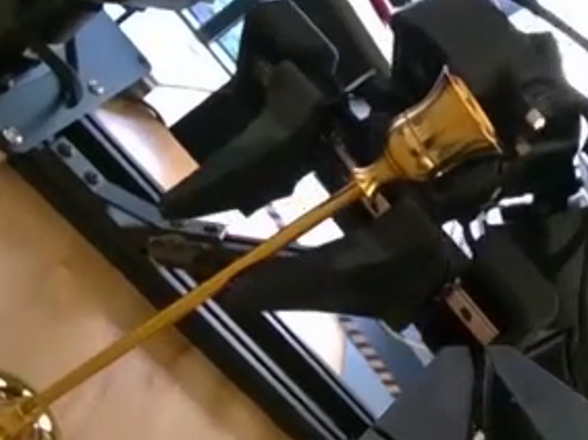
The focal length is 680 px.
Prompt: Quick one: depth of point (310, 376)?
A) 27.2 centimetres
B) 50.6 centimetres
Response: B) 50.6 centimetres

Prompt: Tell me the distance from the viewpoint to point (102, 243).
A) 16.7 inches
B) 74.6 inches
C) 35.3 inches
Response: A) 16.7 inches

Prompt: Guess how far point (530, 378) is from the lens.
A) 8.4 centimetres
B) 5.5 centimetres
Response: A) 8.4 centimetres

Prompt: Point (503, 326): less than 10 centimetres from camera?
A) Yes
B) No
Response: B) No

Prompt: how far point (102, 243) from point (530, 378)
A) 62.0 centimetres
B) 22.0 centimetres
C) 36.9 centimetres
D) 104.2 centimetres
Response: C) 36.9 centimetres

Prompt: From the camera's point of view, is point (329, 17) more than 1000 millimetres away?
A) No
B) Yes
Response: A) No

